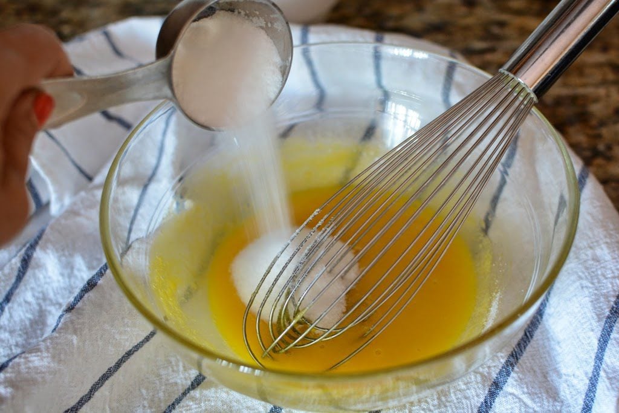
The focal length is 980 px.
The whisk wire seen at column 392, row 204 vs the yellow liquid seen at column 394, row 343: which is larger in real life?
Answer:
the whisk wire
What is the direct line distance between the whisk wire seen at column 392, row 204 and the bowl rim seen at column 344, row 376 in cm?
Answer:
10.2cm
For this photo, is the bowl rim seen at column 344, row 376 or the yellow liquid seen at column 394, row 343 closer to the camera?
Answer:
the bowl rim
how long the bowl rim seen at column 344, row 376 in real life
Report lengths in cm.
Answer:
18.7cm
